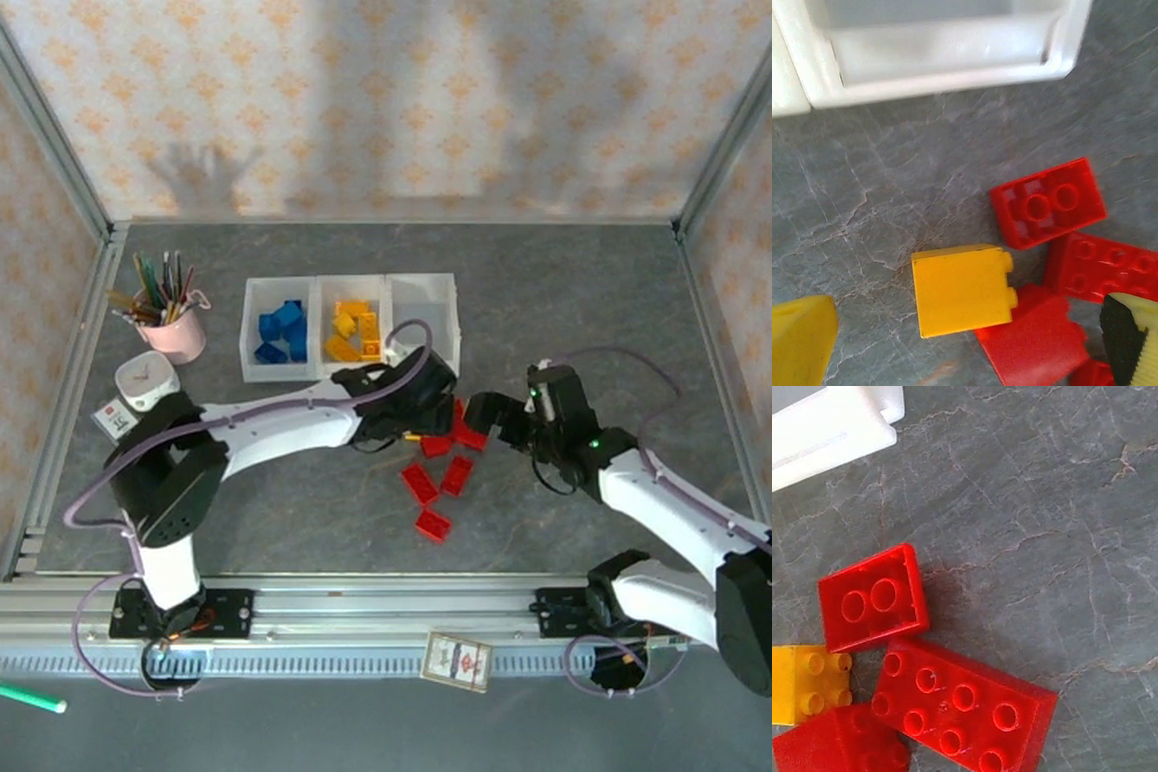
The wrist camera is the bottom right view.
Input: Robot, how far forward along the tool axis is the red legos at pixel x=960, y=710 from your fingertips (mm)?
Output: 51
